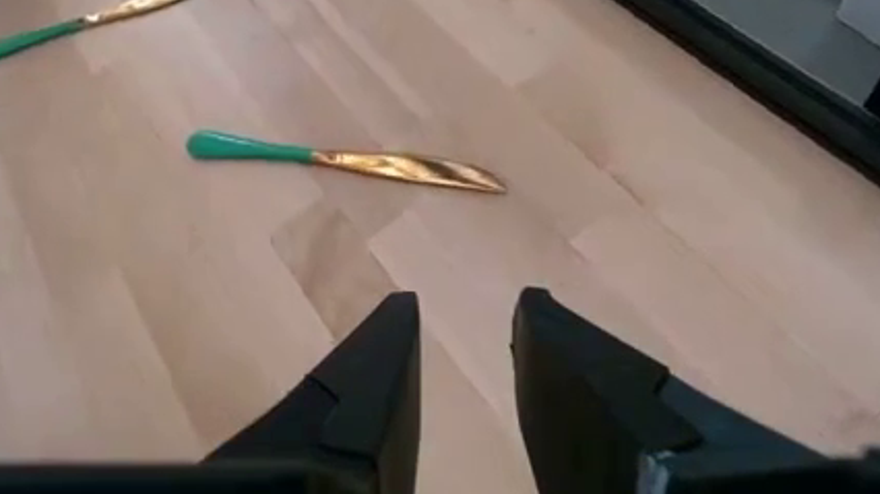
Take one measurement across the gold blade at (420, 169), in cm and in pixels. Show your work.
Real span ~ 12.6 cm
Edges: (313, 155), (499, 180)
Span in the image = sqrt((499 - 313)**2 + (180 - 155)**2) = 188 px
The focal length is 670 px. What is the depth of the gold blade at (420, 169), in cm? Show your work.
Depth = focal length * real span / span in the image = 670 * 12.6 / 188 = 44.9 cm
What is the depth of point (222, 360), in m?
0.396
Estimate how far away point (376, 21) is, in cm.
50.6
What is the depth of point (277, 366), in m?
0.385
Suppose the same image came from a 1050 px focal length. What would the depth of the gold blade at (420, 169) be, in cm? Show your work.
Depth = focal length * real span / span in the image = 1050 * 12.6 / 188 = 70.4 cm
